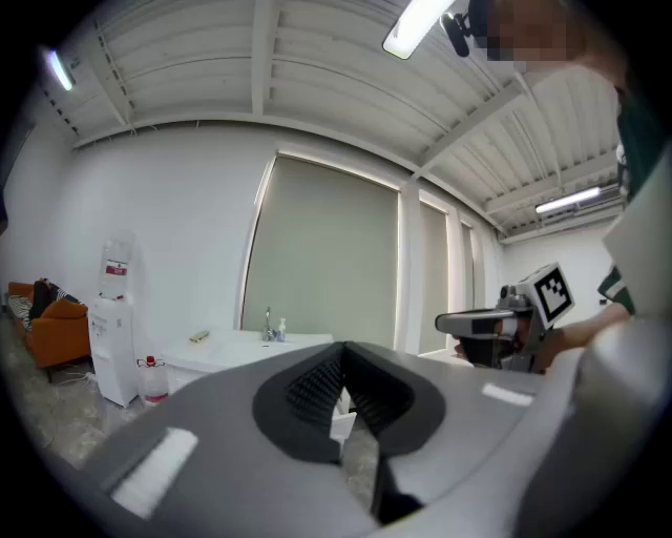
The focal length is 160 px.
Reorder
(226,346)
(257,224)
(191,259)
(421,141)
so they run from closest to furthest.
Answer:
(226,346) → (191,259) → (257,224) → (421,141)

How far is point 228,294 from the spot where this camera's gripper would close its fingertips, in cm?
123.2

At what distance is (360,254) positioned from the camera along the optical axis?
1.66 metres

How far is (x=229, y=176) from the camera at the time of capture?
112.2 cm

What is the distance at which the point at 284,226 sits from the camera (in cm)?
141.1

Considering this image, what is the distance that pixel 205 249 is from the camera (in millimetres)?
998

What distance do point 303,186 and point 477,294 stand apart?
10.948 feet

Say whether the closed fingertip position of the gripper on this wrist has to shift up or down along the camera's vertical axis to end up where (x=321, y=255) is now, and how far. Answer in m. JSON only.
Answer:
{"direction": "up", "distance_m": 0.166}

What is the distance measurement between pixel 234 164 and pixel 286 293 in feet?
4.23

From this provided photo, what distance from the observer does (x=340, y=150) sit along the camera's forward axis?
1.56 m

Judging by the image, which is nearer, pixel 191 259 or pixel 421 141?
pixel 191 259

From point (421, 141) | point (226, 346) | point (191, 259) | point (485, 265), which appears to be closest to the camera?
point (226, 346)

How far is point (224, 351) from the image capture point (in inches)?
32.17

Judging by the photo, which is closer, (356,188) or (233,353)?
(233,353)

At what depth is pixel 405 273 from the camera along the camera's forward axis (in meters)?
1.73

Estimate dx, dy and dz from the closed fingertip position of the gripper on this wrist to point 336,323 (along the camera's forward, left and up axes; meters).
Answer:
(1.349, 0.028, -0.476)

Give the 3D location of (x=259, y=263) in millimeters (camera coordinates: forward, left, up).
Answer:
(1292, 684, 39)

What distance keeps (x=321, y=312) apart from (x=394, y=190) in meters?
1.83

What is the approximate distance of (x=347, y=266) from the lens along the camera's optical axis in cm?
158.1

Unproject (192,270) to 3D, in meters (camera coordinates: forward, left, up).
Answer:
(0.943, 1.097, -0.022)

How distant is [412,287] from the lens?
1646 mm

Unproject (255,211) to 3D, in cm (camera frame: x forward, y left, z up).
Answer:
(124.8, 72.3, 48.9)

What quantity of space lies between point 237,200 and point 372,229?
138.1cm

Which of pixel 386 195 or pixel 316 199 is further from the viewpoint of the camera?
pixel 386 195

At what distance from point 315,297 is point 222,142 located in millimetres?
1833

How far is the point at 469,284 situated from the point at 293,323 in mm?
2946

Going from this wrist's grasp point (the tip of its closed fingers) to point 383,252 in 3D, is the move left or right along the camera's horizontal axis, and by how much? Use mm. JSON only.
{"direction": "right", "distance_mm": 511}
